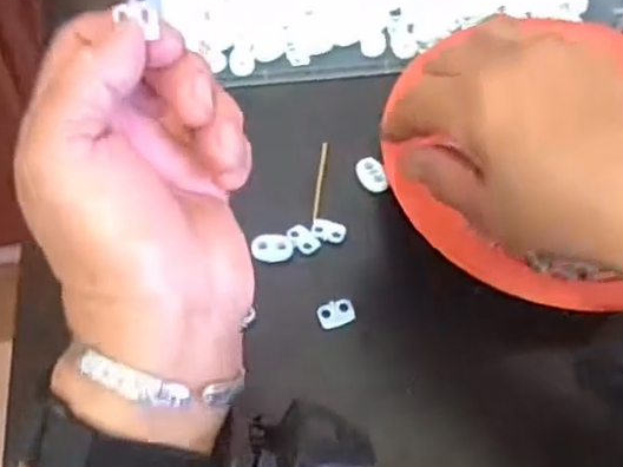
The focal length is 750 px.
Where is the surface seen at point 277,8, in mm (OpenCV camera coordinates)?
(-22, -145, 487)

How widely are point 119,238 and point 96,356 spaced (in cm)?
3.7

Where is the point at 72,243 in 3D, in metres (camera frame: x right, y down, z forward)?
(-0.071, 0.003, 0.218)

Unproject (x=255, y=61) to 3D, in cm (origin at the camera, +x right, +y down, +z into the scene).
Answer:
(-3.5, -10.7, 46.7)

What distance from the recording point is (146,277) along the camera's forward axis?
222mm

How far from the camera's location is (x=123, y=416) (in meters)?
0.220

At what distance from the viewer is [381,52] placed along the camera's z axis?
0.477 metres

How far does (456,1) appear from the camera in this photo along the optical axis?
497 mm

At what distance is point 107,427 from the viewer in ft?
0.718

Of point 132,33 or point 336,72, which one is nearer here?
point 132,33

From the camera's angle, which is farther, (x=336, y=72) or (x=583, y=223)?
(x=336, y=72)

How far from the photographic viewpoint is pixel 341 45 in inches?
18.83

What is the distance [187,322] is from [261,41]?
28.7 cm

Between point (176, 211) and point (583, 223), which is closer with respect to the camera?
point (176, 211)

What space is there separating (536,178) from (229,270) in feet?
0.401

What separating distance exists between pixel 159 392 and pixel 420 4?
36.0 cm

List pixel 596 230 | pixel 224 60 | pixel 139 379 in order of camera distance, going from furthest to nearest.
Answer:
pixel 224 60
pixel 596 230
pixel 139 379

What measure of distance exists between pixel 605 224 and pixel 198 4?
0.300 metres

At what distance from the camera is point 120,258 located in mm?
219

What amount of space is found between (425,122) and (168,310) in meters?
0.147

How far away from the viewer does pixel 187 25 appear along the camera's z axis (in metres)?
0.468

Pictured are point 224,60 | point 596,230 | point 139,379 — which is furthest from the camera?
point 224,60

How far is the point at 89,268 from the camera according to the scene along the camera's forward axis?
0.220m
